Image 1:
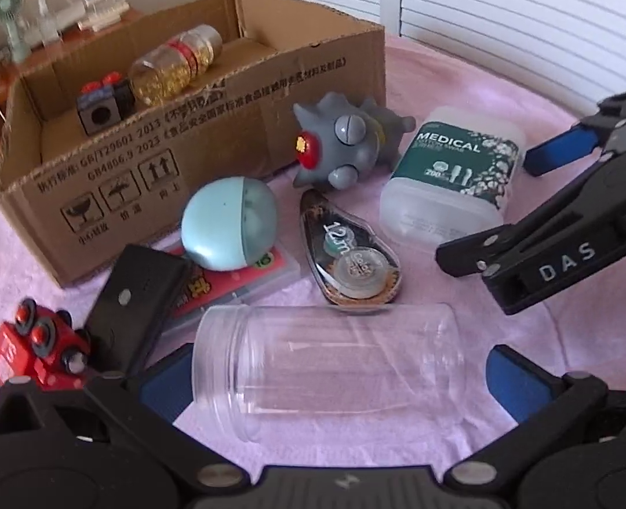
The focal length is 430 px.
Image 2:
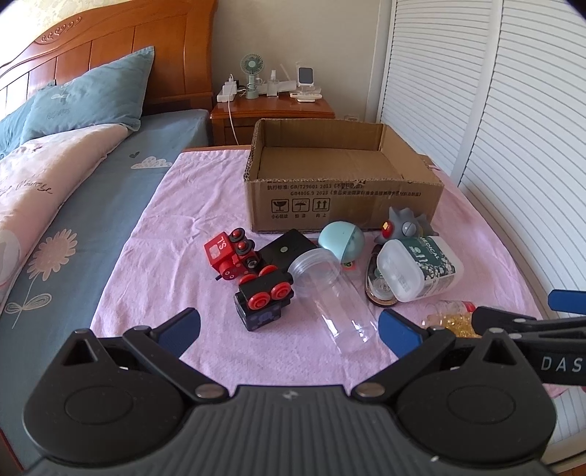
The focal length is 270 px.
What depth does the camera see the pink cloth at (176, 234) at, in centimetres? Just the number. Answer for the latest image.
33.8
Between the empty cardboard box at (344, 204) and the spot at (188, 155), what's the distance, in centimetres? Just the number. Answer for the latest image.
35.7
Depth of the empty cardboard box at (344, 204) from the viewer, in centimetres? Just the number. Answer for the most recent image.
31.8
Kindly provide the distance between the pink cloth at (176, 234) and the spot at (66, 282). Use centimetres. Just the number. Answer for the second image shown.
26.3
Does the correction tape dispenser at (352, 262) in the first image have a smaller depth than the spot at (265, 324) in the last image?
Yes.
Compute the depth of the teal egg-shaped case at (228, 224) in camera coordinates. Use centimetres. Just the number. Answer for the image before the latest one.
20.3
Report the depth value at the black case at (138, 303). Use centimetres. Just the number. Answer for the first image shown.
18.9
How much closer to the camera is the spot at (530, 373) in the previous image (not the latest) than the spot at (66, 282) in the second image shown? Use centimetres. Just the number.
25.9
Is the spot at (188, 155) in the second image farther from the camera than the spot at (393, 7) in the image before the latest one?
No.
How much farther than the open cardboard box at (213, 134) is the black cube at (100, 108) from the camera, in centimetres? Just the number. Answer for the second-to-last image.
8.3
